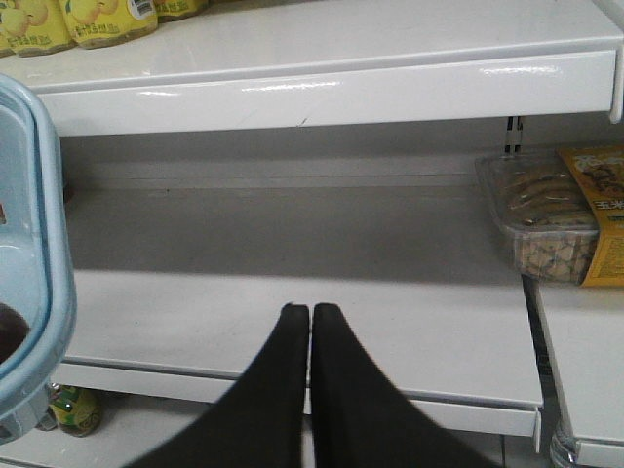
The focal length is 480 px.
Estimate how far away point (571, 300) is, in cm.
47.9
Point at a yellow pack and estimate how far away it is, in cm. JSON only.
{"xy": [597, 168], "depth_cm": 49.8}
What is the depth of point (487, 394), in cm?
41.3
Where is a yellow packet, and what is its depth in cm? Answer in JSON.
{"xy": [98, 23], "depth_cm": 37.7}
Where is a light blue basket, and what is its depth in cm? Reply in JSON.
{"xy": [42, 350], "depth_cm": 21.3}
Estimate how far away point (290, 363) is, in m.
0.087
